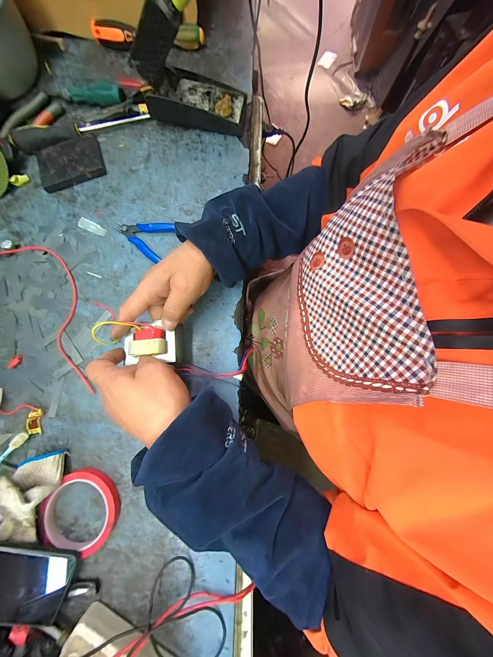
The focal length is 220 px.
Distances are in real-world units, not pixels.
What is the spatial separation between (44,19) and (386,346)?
849mm

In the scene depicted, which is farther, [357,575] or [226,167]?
[226,167]

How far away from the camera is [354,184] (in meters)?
0.294

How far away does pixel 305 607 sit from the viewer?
0.638 ft

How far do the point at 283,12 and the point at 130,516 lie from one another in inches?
108.62

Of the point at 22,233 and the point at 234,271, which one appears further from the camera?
the point at 22,233

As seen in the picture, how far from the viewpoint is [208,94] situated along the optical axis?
0.397 m

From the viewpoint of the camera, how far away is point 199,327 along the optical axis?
34.0 cm

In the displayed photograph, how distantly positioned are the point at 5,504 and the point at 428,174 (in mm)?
530

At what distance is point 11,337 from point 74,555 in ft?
1.024

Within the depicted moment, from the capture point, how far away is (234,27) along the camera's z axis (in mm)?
451

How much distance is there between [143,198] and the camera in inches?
15.00

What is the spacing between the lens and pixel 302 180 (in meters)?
0.317

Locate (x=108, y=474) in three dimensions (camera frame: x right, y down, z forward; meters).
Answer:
(-0.190, 0.202, 0.307)

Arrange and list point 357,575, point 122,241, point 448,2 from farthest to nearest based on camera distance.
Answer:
point 448,2, point 122,241, point 357,575

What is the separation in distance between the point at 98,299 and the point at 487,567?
45.6 cm

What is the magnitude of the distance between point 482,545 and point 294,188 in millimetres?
366

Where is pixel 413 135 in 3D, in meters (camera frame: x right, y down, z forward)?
(0.146, -0.169, 0.194)

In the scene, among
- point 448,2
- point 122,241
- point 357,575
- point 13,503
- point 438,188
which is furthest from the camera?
point 448,2

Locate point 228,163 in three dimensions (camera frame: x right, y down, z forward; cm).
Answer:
(-3.1, -29.1, 39.4)

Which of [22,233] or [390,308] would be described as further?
[22,233]

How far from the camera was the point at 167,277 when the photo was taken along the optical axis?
256 millimetres

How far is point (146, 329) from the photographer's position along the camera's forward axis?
0.286 metres
